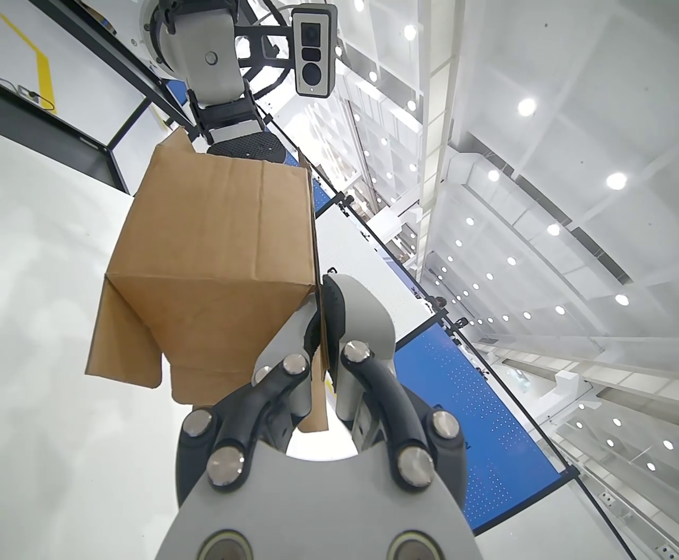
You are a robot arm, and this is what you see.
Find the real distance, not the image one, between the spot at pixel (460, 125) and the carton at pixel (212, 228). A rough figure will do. 508cm.
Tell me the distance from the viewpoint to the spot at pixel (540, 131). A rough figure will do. 299cm.
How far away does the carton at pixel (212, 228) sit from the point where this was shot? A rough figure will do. 12cm.
